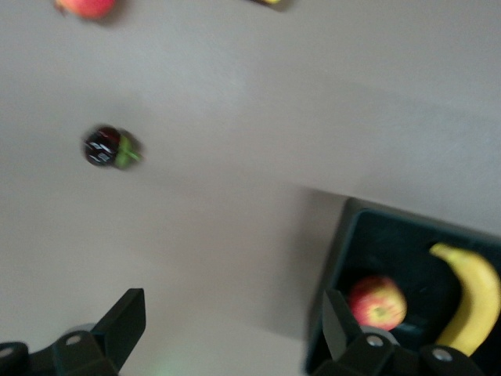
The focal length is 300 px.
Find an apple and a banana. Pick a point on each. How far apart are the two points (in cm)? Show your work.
Apple: at (376, 301), depth ≈ 39.8 cm
Banana: at (473, 320), depth ≈ 41.8 cm
Gap across the image ≈ 14.8 cm
Depth gap = 41.8 - 39.8 = 2.0 cm
Total distance = √(gap across the image² + depth gap²) = √(14.8² + 2.0²) = 14.9 cm
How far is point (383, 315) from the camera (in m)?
0.40
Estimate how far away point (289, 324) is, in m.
0.50
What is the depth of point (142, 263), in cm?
51.1
